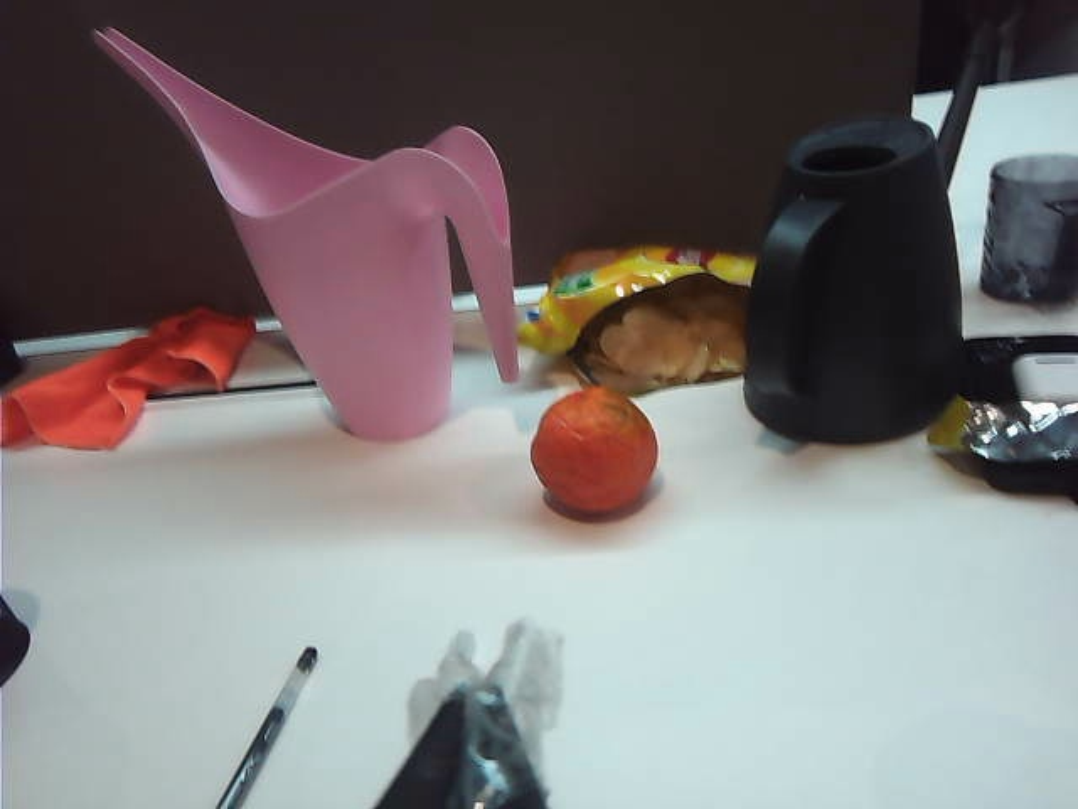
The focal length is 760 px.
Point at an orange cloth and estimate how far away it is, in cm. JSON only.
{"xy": [85, 405], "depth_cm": 69.3}
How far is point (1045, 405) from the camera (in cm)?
43.0
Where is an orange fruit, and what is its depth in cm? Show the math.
Pixel: (593, 445)
Edges: (539, 479), (649, 424)
Apparent size = sqrt((649 - 539)^2 + (479 - 424)^2) = 123 px
Real size ≈ 7.1 cm
Distance = focal length * real size / apparent size = 760 * 7.1 / 123 = 43.9 cm
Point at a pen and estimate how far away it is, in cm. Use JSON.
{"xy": [263, 740], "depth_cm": 35.2}
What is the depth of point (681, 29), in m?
0.606
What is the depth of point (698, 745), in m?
0.320
